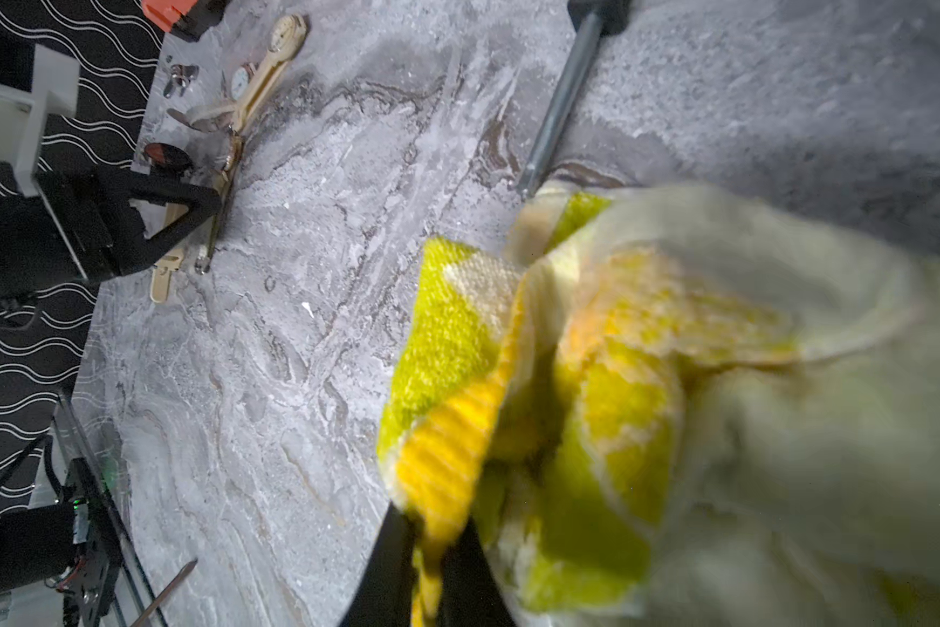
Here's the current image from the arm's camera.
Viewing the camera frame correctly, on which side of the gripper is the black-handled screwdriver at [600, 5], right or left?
right
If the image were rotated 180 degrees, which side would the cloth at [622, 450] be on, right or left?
left
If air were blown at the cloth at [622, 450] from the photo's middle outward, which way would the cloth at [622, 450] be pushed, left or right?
right
